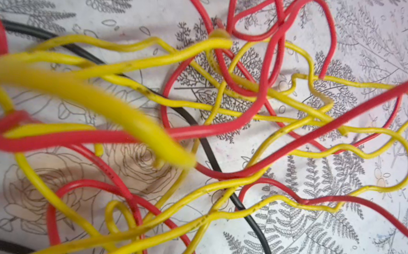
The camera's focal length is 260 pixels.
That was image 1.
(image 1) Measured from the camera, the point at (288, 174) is 161 millimetres away.
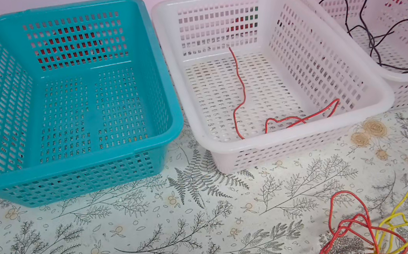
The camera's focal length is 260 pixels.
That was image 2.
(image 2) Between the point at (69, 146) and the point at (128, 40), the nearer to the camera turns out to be the point at (69, 146).
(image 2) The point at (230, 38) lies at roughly 570 millimetres from the camera.
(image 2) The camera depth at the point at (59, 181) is 310 millimetres.
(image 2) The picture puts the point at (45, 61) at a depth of 532 millimetres.
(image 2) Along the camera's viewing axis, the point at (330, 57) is 423 millimetres out.
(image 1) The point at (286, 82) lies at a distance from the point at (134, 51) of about 97 millimetres.
